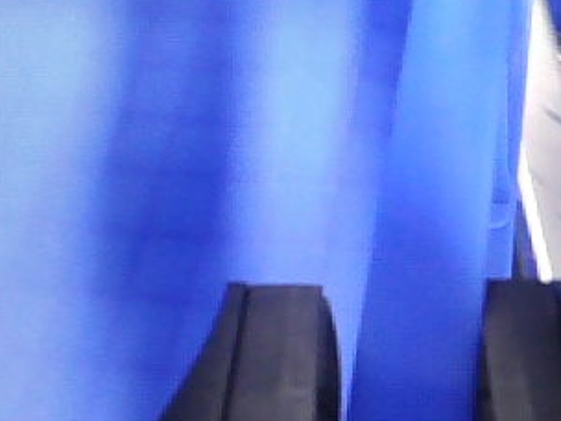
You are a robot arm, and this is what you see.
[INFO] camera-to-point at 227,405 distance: 9 cm
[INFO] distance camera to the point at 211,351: 10 cm
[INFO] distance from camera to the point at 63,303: 30 cm
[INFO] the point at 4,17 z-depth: 36 cm
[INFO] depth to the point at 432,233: 12 cm
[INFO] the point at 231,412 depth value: 9 cm
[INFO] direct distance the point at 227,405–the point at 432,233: 4 cm
